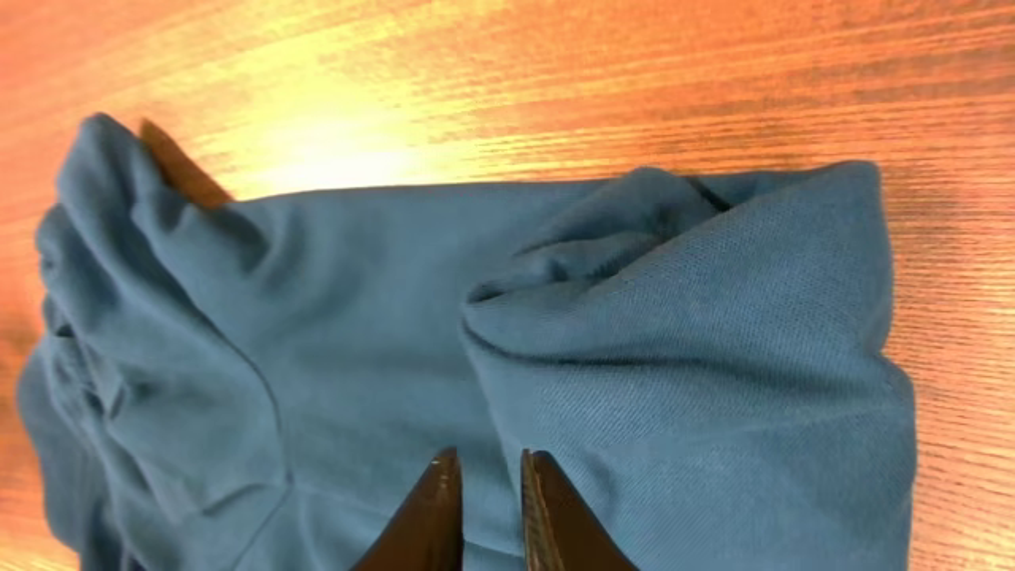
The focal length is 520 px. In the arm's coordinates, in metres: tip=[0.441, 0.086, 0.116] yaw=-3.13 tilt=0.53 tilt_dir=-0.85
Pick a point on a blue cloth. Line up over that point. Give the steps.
Blue cloth: pixel (628, 324)
Where the gripper would land: (588, 383)
Gap right in the picture ≈ 0.012 m
Gap up in the picture ≈ 0.019 m
Picture right, in the arm's axes = (cos(yaw), sin(yaw)) = (cos(-3.13), sin(-3.13)) = (-1.000, -0.012)
Picture up, in the arm's axes = (-sin(yaw), cos(yaw)) = (0.012, -1.000)
Move = gap right × picture right + gap up × picture up = 0.012 × (-1.000, -0.012) + 0.019 × (0.012, -1.000) = (-0.012, -0.019) m
Goal = tip + move = (0.441, 0.086) + (-0.012, -0.019) = (0.429, 0.067) m
Length of the move = √((-0.012)² + (-0.019)²) = 0.022 m
Lined up before moving (within 0.02 m)? 0.022 ≥ 0.02, so no
